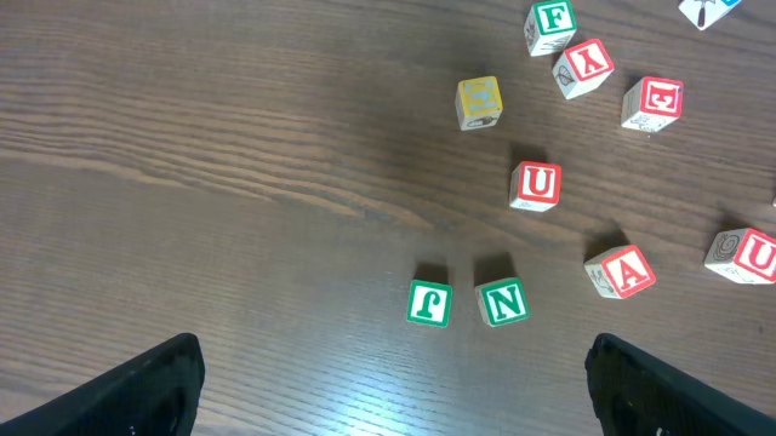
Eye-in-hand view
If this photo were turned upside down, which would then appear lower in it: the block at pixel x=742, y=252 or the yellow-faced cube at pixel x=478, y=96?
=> the yellow-faced cube
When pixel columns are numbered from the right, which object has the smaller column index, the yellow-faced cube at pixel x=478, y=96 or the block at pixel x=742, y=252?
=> the block
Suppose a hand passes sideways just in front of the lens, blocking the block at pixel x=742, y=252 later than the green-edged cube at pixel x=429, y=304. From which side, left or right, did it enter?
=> left
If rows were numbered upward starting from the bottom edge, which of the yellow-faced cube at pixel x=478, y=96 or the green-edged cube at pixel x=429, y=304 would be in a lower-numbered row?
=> the green-edged cube
